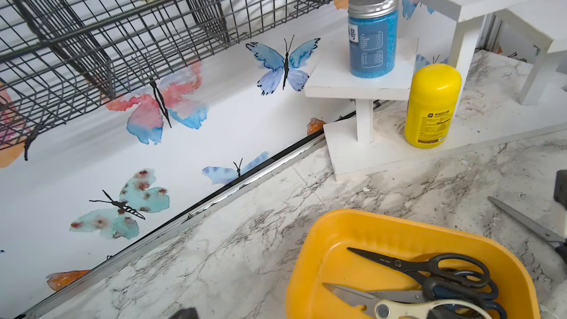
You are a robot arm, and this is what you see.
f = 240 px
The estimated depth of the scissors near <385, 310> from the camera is 0.303 m.
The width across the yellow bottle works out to 0.071 m.
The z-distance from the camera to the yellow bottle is 0.364 m.
